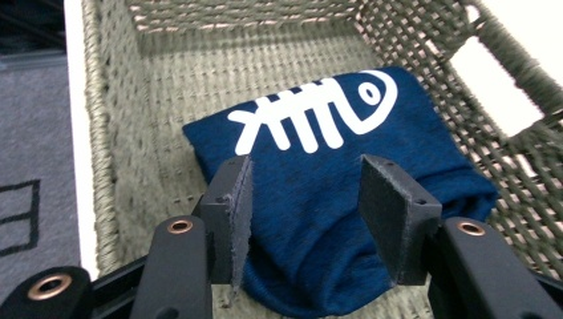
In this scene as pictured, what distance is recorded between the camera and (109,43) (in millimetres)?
160

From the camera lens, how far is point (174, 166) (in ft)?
0.78

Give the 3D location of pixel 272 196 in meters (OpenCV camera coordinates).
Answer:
(-0.006, 0.024, 0.188)

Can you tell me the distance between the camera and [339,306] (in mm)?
162

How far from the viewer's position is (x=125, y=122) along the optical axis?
152 mm

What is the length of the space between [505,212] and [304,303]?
177mm

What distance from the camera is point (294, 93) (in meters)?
0.22

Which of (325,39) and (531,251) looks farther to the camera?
(325,39)

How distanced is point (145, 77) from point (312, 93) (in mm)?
165

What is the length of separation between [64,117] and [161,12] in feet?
2.66

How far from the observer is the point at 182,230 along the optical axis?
0.223 ft

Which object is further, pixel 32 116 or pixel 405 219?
pixel 32 116

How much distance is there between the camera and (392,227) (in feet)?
0.27

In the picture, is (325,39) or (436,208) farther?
(325,39)

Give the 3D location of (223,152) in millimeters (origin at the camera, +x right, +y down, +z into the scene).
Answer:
(-39, -5, 194)

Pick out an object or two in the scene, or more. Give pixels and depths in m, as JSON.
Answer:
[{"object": "shirt", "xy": [332, 200], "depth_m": 0.192}, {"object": "basket walls", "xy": [112, 133], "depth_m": 0.124}]

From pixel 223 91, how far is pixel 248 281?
7.08 inches

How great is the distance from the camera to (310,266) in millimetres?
166
